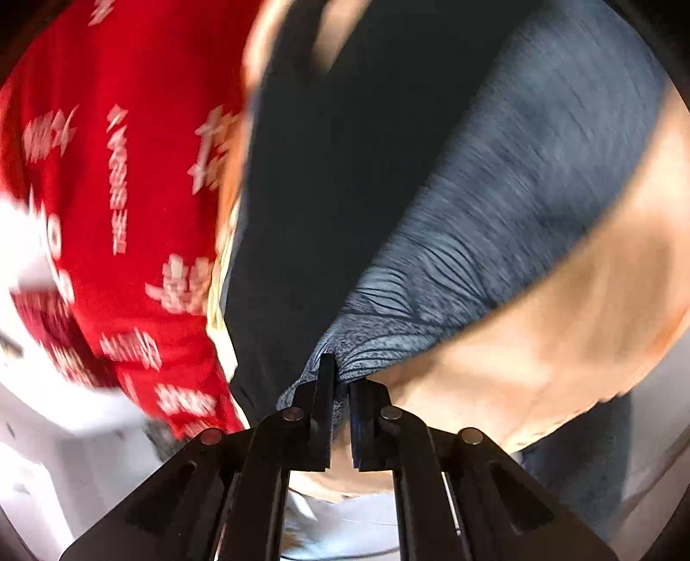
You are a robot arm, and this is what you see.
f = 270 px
> Does the spot at pixel (210, 121) fall at a range of less than 0.2 metres from the camera?
no
> Now determine: the spot at pixel (165, 121) or the spot at pixel (199, 401), which is farther from the camera?
the spot at pixel (199, 401)
> Please report the distance between the lens and the spot at pixel (182, 178). (in meters)
0.36 metres
> Along the optical axis, what's the offset from the spot at pixel (215, 103) to the spot at pixel (219, 384) (meters)?
0.67 metres
